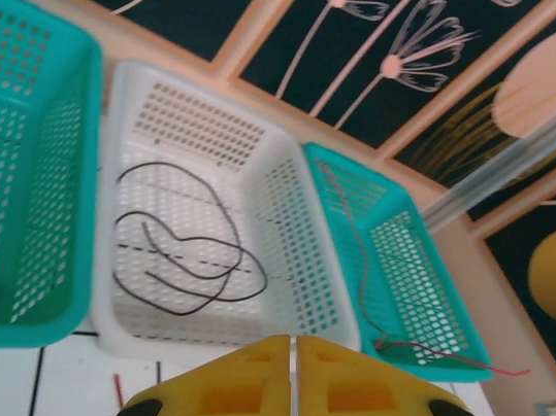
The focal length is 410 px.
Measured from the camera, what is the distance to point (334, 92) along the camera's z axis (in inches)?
24.92

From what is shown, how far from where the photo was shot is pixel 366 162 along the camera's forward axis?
77.6 cm

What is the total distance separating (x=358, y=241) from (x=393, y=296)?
0.11 m

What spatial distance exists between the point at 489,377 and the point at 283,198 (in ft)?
1.19

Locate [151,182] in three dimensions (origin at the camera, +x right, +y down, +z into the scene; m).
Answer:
(-0.157, -0.031, 0.508)

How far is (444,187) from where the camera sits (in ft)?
2.91

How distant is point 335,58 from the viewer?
1.926ft

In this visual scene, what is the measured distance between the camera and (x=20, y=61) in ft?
1.42

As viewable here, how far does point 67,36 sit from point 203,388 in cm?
46.6

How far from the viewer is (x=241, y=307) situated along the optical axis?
479 millimetres

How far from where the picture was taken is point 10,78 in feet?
1.44

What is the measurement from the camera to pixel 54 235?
1.046 feet

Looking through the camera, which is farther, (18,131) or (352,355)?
(18,131)

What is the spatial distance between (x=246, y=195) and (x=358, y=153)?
26.1 centimetres

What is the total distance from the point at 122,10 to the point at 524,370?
85.5 centimetres

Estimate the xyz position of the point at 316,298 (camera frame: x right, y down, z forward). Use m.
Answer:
(0.043, 0.102, 0.459)

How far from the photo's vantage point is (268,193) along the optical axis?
0.58 meters

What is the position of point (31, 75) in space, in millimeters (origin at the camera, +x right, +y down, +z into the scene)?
(-268, -144, 443)

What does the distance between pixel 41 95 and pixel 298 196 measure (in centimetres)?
32.2

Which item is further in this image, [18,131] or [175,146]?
[175,146]

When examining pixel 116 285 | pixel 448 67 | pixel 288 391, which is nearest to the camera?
pixel 288 391

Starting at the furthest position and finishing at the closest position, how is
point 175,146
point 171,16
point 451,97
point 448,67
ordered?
point 451,97
point 448,67
point 175,146
point 171,16

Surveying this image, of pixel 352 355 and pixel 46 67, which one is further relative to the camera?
pixel 46 67
